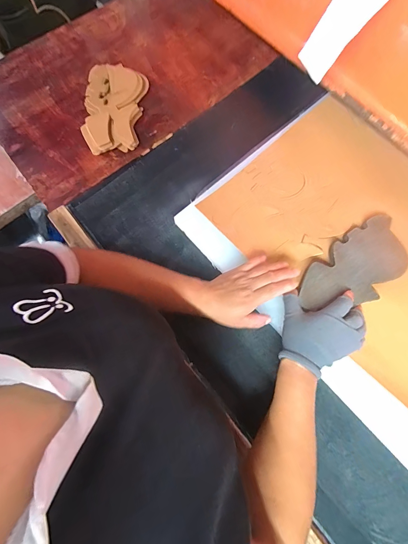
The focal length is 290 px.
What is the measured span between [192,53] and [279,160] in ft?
1.181

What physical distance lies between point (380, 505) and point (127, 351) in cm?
44.1

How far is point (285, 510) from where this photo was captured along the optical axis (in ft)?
1.041

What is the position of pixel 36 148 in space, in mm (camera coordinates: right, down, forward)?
(-345, -256, 587)

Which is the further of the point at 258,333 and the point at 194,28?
the point at 194,28

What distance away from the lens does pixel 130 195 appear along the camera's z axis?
21.56 inches

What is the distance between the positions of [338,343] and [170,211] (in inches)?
13.65

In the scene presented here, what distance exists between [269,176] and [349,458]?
457mm

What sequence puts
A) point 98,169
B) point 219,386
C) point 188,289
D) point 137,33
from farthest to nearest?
point 137,33 > point 98,169 > point 219,386 > point 188,289

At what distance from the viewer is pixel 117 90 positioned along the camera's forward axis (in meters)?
0.581

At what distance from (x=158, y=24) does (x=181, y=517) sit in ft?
2.828

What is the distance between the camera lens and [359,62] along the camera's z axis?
0.444m

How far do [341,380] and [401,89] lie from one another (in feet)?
1.546

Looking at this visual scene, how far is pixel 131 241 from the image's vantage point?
20.87 inches

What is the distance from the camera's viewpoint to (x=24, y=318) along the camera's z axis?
0.744 feet

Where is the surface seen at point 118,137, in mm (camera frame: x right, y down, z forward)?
(-167, -263, 550)

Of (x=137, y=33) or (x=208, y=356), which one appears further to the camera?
(x=137, y=33)

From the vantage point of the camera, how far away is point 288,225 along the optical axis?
0.502 m

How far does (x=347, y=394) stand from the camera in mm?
474

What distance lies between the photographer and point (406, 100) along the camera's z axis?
1.444ft

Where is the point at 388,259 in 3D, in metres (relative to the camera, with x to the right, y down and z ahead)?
(0.292, -0.021, 0.462)

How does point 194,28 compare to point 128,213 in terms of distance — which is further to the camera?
point 194,28

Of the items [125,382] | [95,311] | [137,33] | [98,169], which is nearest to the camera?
[125,382]
